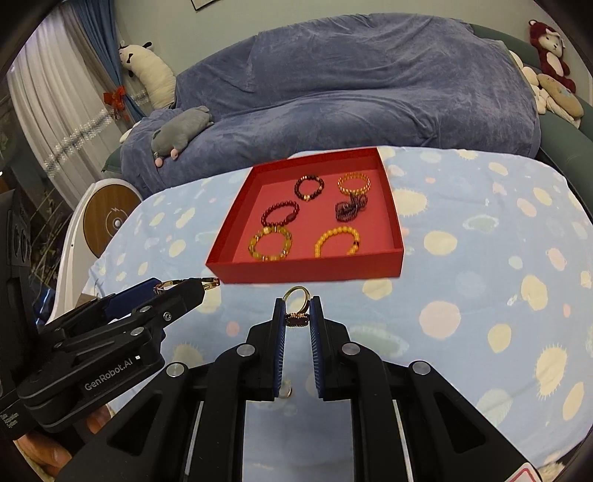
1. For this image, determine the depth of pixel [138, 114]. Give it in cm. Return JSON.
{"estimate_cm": 123.5}
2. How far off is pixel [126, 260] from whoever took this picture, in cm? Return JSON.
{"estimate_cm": 45.5}
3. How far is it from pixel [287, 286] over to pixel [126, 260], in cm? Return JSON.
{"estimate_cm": 44.5}
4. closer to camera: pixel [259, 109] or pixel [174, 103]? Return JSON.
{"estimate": "pixel [259, 109]"}
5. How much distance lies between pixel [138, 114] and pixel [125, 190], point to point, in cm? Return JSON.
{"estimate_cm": 78.5}
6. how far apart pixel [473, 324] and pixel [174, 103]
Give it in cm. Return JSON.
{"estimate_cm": 199.8}
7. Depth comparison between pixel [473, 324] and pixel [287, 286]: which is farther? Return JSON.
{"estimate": "pixel [287, 286]"}
